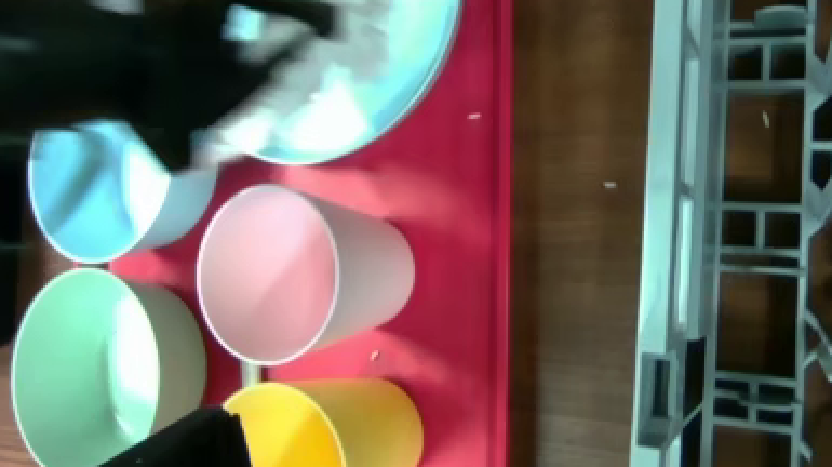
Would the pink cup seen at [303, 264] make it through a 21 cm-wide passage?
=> yes
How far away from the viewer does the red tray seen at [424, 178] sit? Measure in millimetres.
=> approx. 370 mm
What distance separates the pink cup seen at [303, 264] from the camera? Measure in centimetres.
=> approx. 34.7 cm
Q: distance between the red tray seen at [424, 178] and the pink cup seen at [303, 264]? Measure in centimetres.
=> approx. 7.5 cm
